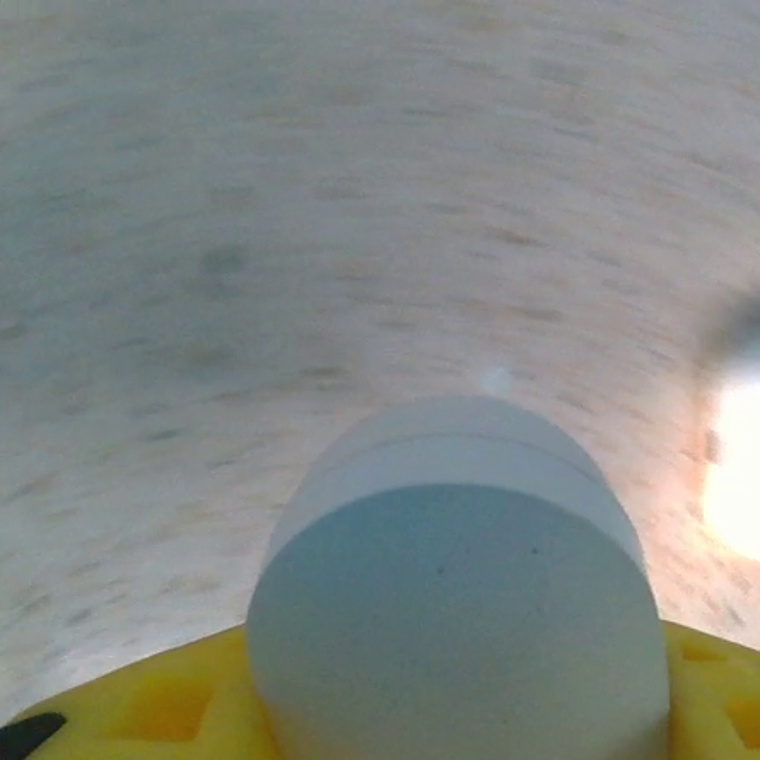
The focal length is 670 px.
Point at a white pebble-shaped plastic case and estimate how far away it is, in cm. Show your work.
Position in the image: (458, 644)
Edge pixels: (250, 608), (654, 608)
Size in the image = 654 - 250 = 404 px
True size ≈ 3.8 cm
Depth = focal length × true size / size in the image = 670 × 3.8 / 404 = 6.3 cm
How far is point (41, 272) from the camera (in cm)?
12.2
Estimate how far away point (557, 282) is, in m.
0.16
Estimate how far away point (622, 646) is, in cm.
6.1
